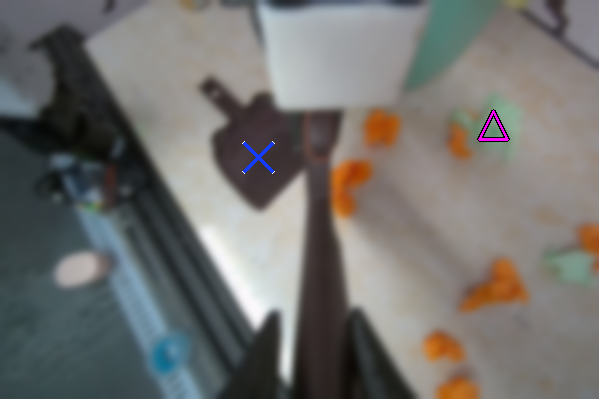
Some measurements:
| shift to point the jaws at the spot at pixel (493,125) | right by 29 cm; up by 1 cm |
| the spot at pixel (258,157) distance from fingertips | 31 cm |
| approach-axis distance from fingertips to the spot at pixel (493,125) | 30 cm |
